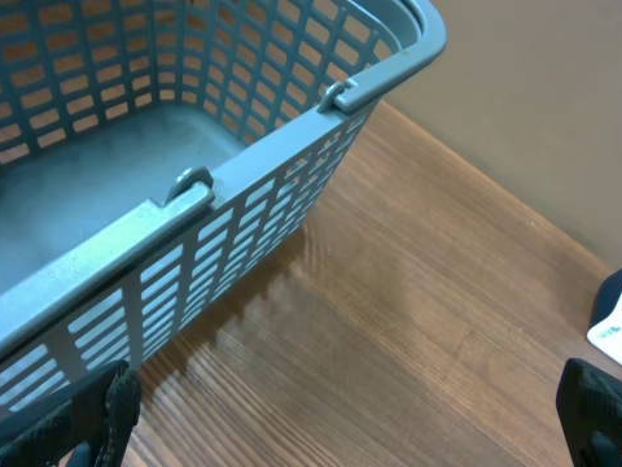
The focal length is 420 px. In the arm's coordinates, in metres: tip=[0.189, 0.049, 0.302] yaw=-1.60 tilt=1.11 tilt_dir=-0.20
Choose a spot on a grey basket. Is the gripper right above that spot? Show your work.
Grey basket: at (91, 251)
Spot straight below the gripper: below the picture
Offset right in the picture ≈ -0.072 m
Offset up in the picture ≈ 0.045 m
Picture right, in the arm's axes = (cos(yaw), sin(yaw)) = (cos(-1.60), sin(-1.60)) = (-0.029, -1.000)
Picture up, in the arm's axes = (-sin(yaw), cos(yaw)) = (1.000, -0.029)
Move = offset right · picture right + offset up · picture up = -0.072 · (-0.029, -1.000) + 0.045 · (1.000, -0.029) = (0.047, 0.071) m
Target = tip + move = (0.189, 0.049) + (0.047, 0.071) = (0.236, 0.120) m
Distance to move = √(0.047² + 0.071²) = 0.085 m
Lined up (within 0.02 m)? 0.085 ≥ 0.02, so no
